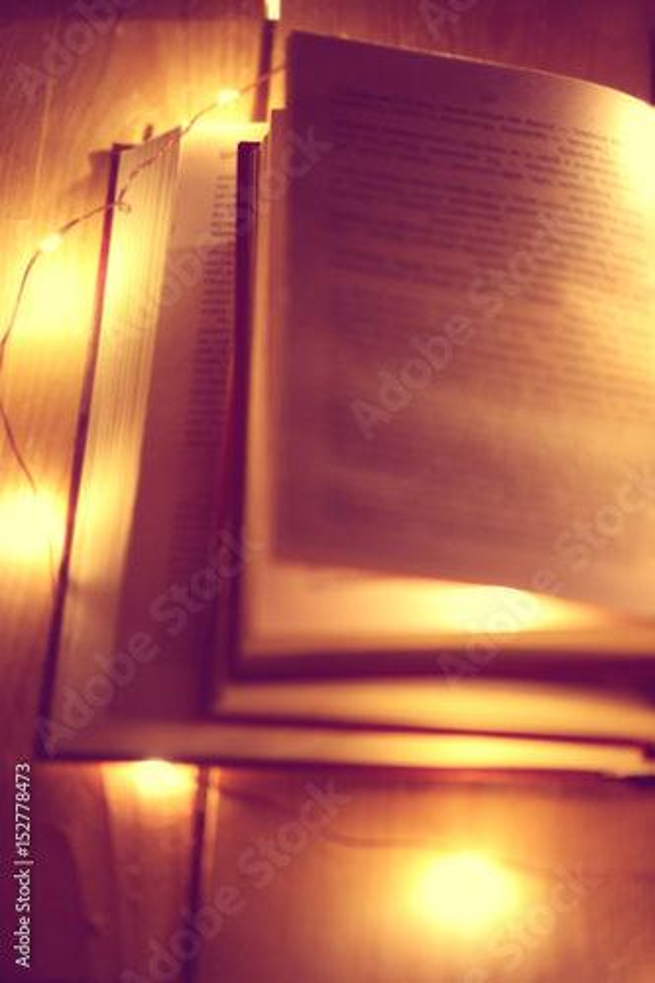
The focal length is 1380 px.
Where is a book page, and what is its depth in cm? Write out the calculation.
Location: (156, 425)
Edge pixels: (126, 714), (197, 130)
Apparent size = sqrt((197 - 126)**2 + (714 - 130)**2) = 588 px
Physical size ~ 19.5 cm
Depth = focal length * physical size / apparent size = 1380 * 19.5 / 588 = 45.8 cm
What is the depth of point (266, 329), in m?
0.42
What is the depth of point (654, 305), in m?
0.45
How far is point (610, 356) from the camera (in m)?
0.44
